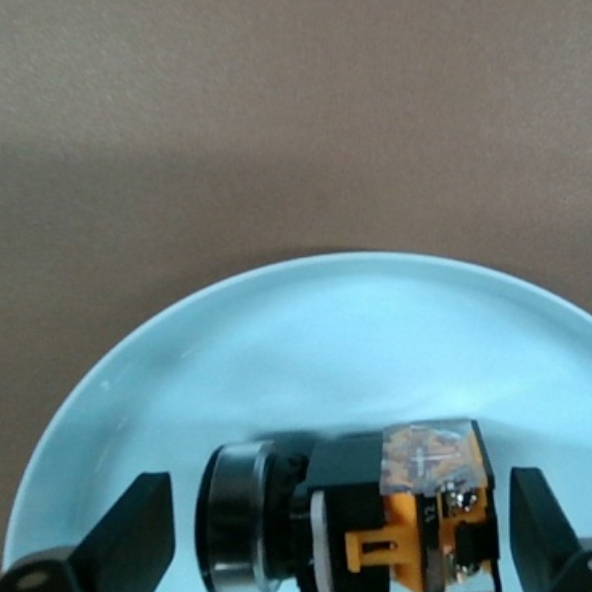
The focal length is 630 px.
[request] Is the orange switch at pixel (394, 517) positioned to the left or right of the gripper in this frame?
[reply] right
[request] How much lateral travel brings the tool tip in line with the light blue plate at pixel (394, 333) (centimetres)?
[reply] 1.3 right
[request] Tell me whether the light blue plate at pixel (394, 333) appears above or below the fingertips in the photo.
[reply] above
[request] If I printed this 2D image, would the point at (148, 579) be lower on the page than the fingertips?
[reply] yes
